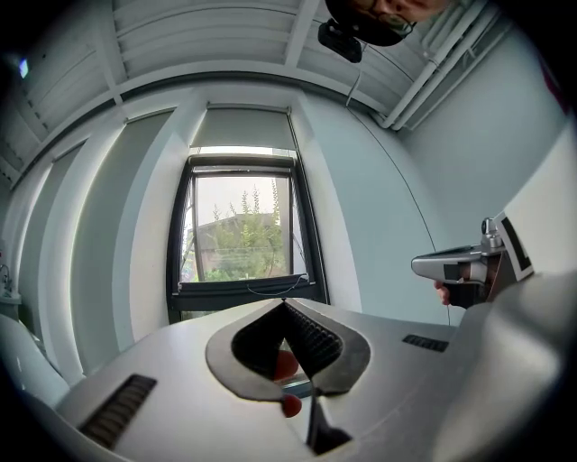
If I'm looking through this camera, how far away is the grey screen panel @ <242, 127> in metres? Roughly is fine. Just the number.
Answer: 0.86
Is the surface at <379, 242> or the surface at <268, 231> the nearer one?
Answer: surface at <379, 242>
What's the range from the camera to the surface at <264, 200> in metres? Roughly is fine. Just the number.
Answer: 0.97
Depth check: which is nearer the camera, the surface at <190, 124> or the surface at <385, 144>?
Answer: surface at <190, 124>
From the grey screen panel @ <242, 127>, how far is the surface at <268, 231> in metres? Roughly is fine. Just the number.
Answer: 0.82
